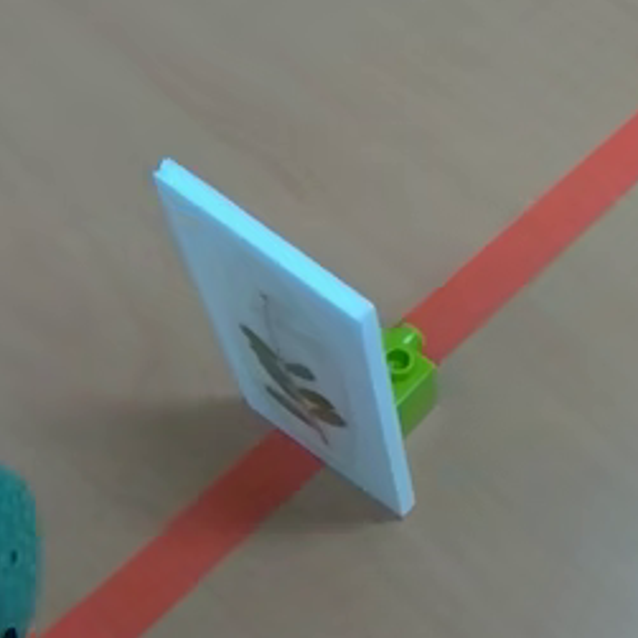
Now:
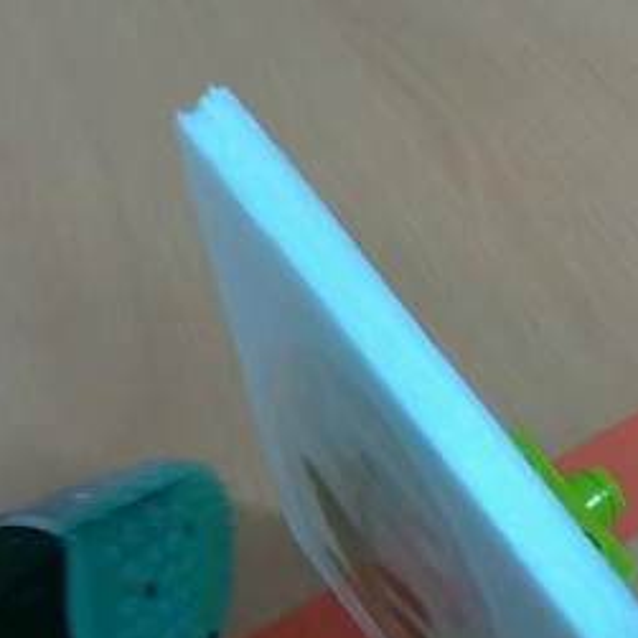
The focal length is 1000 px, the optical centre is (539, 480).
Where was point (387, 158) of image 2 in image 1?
[248, 189]
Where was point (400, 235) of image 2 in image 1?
[266, 231]
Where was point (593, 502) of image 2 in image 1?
[404, 339]
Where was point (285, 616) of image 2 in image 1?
[254, 447]
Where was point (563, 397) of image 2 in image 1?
[382, 297]
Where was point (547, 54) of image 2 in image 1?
[330, 104]
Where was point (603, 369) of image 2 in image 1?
[403, 276]
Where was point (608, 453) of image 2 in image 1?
[415, 321]
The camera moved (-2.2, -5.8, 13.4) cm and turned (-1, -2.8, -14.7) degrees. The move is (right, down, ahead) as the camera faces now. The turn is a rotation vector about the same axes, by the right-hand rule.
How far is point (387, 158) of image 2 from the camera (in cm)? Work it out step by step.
Same point in image 1: (248, 189)
Lens distortion: small
Corrected for the turn = (248, 189) rotated by (1, 2.8, 14.7) degrees = (383, 116)
Disparity in y = 116 - 158 = -42 px
Pixels from centre = 116 - 480 = -364 px
Depth = (focal length * move down - pixels from centre * move ahead) / disparity = (1000 * (-5.8) - (-364) * 13.4) / (-42) = (-5800 - (-4877.6)) / (-42) = -922.4 / (-42) = 22.0 cm
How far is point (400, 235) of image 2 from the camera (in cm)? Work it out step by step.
Same point in image 1: (266, 231)
Lens distortion: small
Corrected for the turn = (266, 231) rotated by (1, 2.8, 14.7) degrees = (390, 161)
Disparity in y = 161 - 235 = -74 px
Pixels from centre = 161 - 480 = -319 px
Depth = (focal length * move down - pixels from centre * move ahead) / disparity = (1000 * (-5.8) - (-319) * 13.4) / (-74) = (-5800 - (-4274.6)) / (-74) = -1525.4 / (-74) = 20.6 cm
